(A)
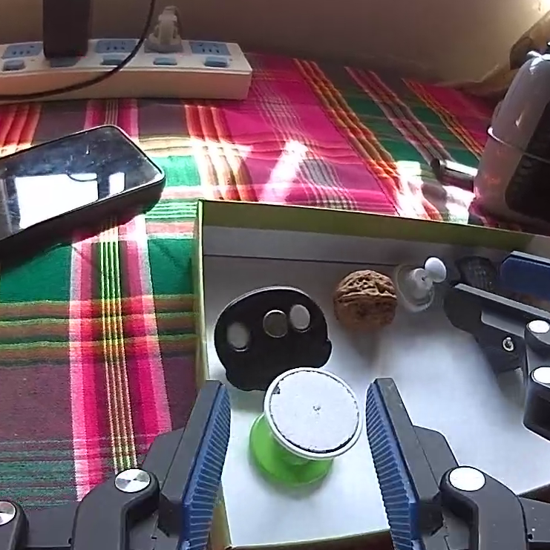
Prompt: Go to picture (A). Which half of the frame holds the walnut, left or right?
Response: right

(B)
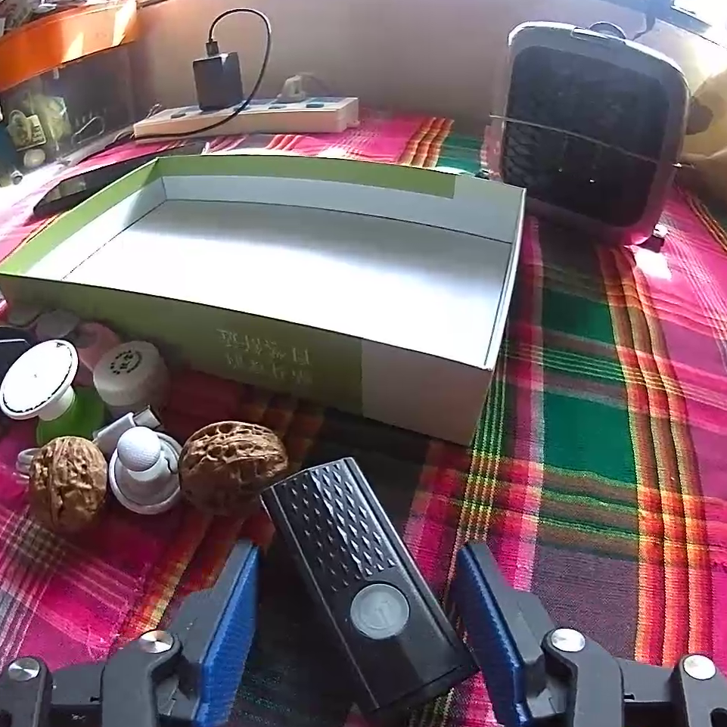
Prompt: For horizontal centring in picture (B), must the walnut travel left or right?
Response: right

